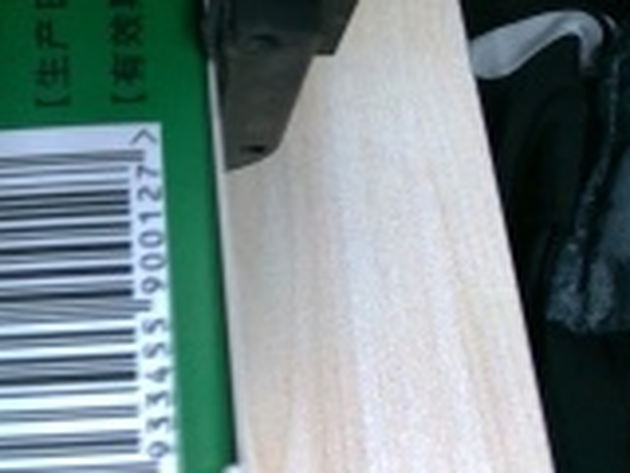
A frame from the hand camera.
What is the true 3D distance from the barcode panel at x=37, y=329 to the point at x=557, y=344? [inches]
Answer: approx. 8.8 inches
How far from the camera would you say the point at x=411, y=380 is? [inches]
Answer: approx. 8.3 inches
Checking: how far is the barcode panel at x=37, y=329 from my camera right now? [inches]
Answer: approx. 2.9 inches
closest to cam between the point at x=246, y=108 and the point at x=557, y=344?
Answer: the point at x=246, y=108
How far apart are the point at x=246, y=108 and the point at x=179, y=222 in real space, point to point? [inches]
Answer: approx. 0.8 inches
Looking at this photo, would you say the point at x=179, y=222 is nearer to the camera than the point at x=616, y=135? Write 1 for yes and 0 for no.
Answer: 1
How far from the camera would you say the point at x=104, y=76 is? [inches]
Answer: approx. 3.1 inches
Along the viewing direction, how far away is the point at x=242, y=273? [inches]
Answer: approx. 8.3 inches
